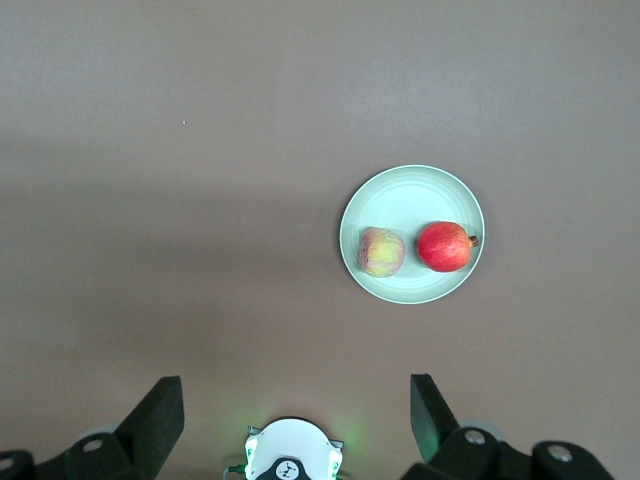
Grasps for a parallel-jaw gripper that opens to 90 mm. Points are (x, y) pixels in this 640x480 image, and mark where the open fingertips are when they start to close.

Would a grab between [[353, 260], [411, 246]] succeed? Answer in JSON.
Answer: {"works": true}

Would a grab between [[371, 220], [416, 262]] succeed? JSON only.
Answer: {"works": false, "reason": "slips"}

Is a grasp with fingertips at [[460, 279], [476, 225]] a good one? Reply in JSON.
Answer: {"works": false, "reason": "slips"}

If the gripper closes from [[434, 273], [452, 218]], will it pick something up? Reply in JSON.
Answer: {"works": true}

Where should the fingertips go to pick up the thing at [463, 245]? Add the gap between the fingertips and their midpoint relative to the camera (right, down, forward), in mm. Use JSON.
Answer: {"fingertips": [[420, 265], [468, 226]], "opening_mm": 90, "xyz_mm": [181, 7, 575]}

